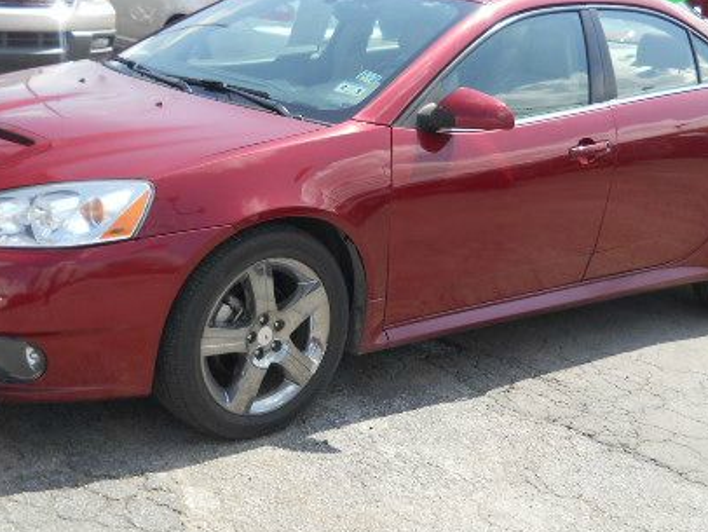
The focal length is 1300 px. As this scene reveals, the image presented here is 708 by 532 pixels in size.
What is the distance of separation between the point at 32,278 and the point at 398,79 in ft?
5.21

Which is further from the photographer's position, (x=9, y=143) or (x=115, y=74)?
(x=115, y=74)

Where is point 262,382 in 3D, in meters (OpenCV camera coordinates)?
(-0.30, 0.39, 4.35)

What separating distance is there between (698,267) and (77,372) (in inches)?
124

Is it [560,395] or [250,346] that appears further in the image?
[560,395]

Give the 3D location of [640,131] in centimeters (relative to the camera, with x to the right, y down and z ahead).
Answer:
(118, -55, 538)

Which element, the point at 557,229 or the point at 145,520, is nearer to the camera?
the point at 145,520

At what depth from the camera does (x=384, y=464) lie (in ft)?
14.0

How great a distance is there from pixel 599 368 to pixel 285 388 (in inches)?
63.9

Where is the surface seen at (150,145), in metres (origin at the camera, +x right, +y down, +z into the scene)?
(-0.65, -0.38, 4.12)

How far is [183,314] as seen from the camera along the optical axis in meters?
3.98

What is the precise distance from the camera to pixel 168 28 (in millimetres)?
5613

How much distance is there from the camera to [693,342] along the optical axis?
5915 millimetres

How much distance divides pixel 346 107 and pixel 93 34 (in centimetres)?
564

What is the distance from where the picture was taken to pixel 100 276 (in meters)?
3.81

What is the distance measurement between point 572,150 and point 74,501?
2413 millimetres

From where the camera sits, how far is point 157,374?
4.05m

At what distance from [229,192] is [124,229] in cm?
36

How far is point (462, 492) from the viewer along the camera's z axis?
4.12 meters

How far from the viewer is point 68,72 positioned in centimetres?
508

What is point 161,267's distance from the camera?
3888mm
